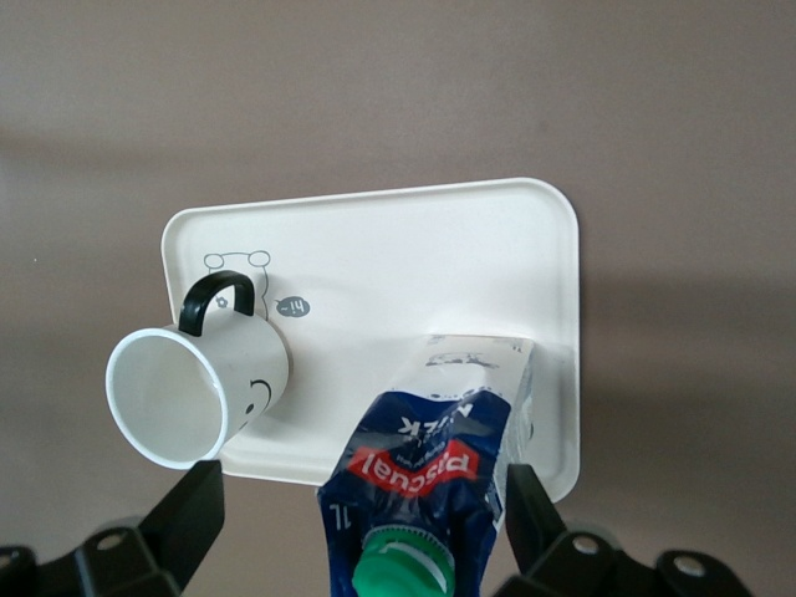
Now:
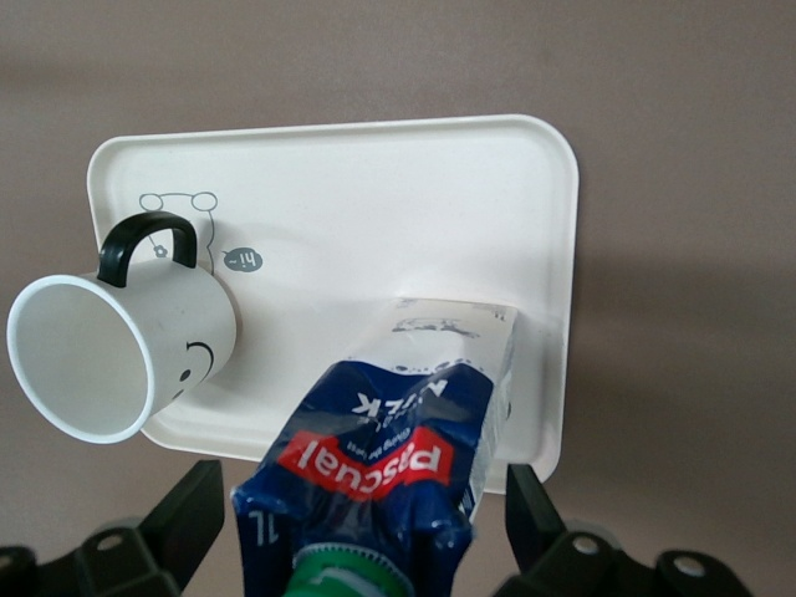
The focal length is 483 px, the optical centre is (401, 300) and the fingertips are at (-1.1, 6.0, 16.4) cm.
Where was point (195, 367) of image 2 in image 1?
[257, 401]
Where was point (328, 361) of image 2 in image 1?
[373, 392]
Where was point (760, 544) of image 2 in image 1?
[769, 547]
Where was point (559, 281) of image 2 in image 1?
[568, 316]
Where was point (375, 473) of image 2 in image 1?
[419, 477]
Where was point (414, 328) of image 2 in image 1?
[444, 362]
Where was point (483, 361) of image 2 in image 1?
[502, 387]
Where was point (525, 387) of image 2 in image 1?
[545, 409]
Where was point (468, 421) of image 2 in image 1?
[490, 435]
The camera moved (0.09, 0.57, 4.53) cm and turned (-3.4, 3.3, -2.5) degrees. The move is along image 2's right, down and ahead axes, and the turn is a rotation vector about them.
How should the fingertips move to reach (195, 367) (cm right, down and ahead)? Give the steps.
Match in image 1: (257, 401)
Lens distortion: small
Without the rotation = (257, 401) rotated by (3.4, -3.3, 2.5) degrees = (224, 366)
Parallax in x = 224 − 195 = 29 px
Pixels from centre = 224 − 401 = -177 px
Depth = (focal length × move right − pixels from centre × move ahead) / parallax = (483 × 0.09 − (-177) × 4.53) / 29 = (43.47 − (-801.81)) / 29 = 845.28 / 29 = 29.1 cm
Right of the camera = (x − centre x) × depth / focal length = (195 − 401) × 29.1 / 483 = -12.4 cm
Down from the camera = (y − centre y) × depth / focal length = (367 − 300) × 29.1 / 483 = 4.0 cm
Offset = (right, down, depth) − fingertips = (-12.4, 4.0, 29.1) − (-1.1, 6.0, 16.4) = (-11.3, -2.0, 12.7) cm
Between the fingers? no
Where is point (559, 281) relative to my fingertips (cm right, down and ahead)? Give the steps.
Match in image 1: (568, 316)
Lens distortion: small
Without the rotation = (568, 316) rotated by (3.4, -3.3, 2.5) degrees = (537, 294)
Parallax in x = 537 − 559 = -22 px
Pixels from centre = 537 − 401 = 136 px
Depth = (focal length × move right − pixels from centre × move ahead) / parallax = (483 × 0.09 − 136 × 4.53) / (-22) = (43.47 − 616.08) / (-22) = -572.61 / (-22) = 26.0 cm
Right of the camera = (x − centre x) × depth / focal length = (559 − 401) × 26.0 / 483 = 8.5 cm
Down from the camera = (y − centre y) × depth / focal length = (281 − 300) × 26.0 / 483 = -1.0 cm
Offset = (right, down, depth) − fingertips = (8.5, -1.0, 26.0) − (-1.1, 6.0, 16.4) = (9.6, -7.0, 9.6) cm
Between the fingers? no
